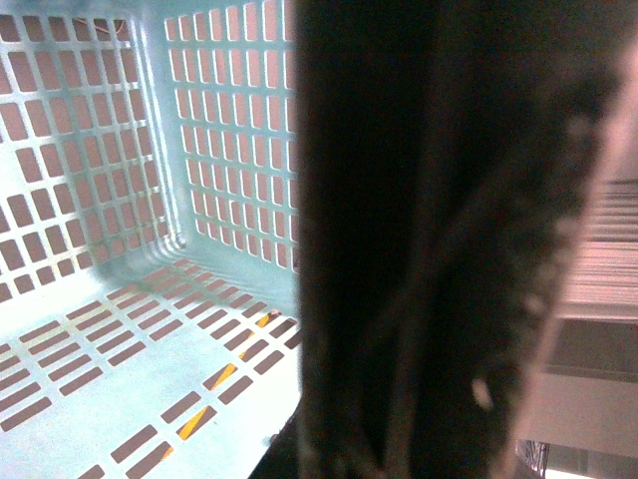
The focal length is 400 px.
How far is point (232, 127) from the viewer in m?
0.283

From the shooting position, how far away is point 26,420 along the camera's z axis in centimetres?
21.5

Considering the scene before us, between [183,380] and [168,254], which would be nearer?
[183,380]

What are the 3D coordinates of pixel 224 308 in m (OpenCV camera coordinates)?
(-0.069, 0.047, 0.293)

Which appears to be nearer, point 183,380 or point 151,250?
point 183,380

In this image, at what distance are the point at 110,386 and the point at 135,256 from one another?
0.123 metres

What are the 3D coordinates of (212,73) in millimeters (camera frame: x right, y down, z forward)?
(-73, -119, 274)

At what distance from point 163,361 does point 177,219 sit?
0.137m

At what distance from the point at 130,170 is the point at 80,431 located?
18.6cm

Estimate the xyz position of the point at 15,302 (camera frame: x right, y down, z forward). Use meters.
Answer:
(-0.206, 0.039, 0.268)

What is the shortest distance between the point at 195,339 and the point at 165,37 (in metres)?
0.213

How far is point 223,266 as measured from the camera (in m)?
0.331

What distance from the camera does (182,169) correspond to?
1.065 ft

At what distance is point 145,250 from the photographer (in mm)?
335

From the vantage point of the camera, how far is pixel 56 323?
0.277m

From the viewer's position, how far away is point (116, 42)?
10.72 inches

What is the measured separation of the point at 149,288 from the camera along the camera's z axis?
12.24 inches

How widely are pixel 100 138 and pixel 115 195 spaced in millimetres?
43

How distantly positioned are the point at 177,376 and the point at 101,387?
4.4 centimetres

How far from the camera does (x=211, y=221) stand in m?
0.333
